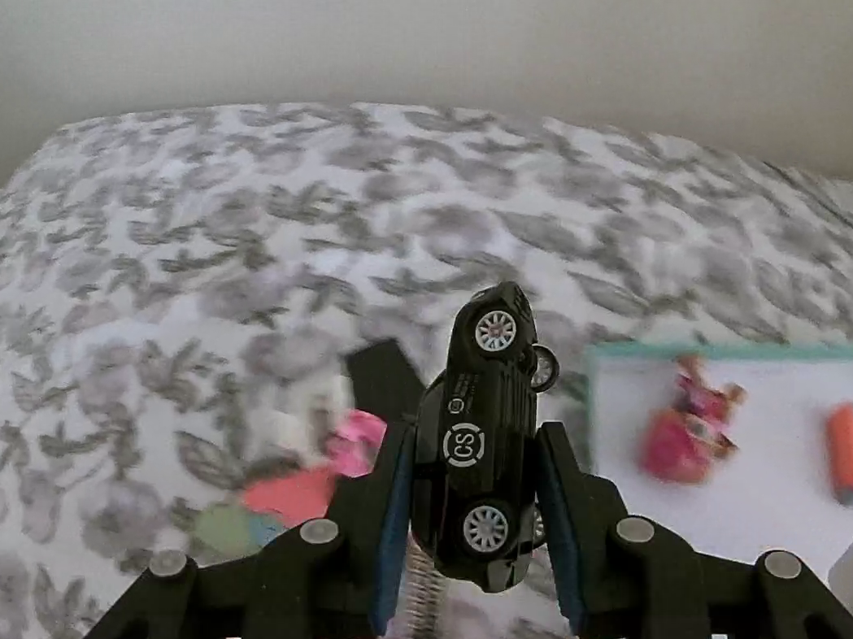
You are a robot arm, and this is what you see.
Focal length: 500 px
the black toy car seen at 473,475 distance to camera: 9.8 centimeters
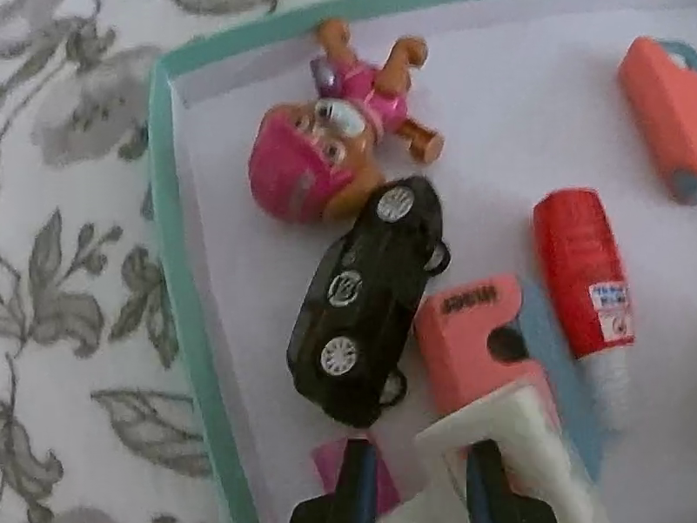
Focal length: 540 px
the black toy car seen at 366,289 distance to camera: 14.0 centimeters
